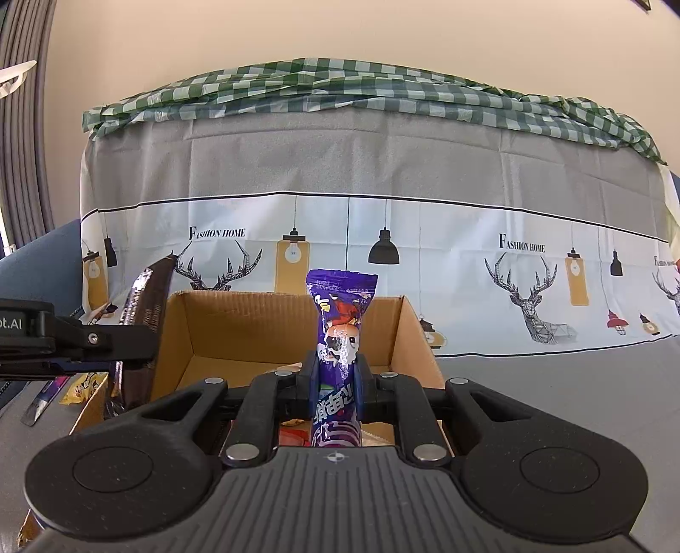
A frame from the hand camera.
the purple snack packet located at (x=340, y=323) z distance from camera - 14.2 cm
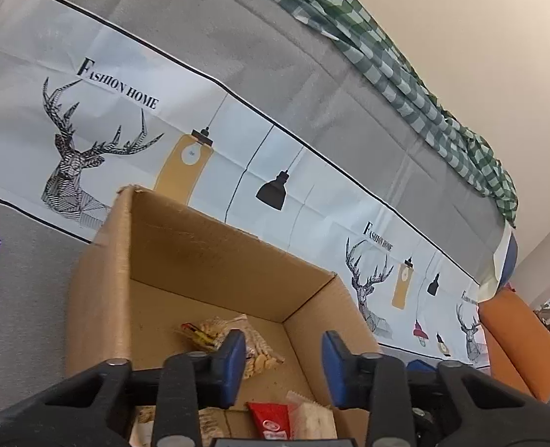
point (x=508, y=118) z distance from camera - 101.4 cm
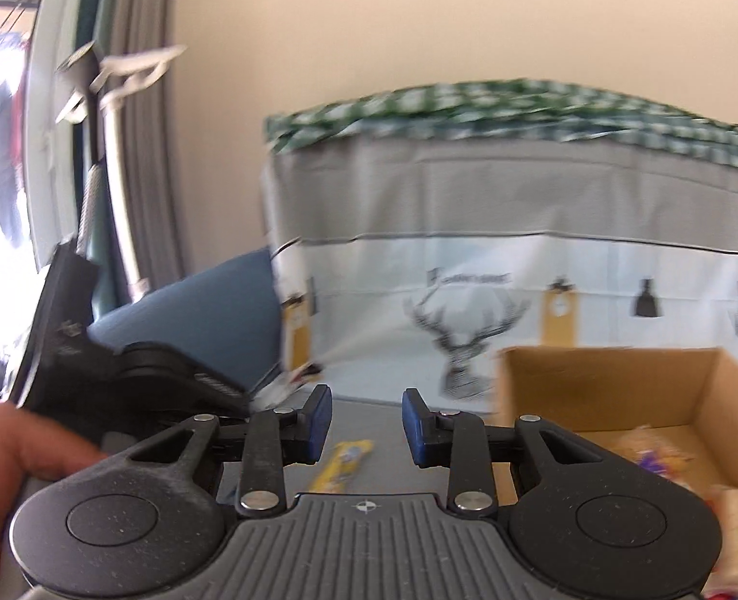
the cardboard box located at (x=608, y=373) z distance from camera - 29.8 cm
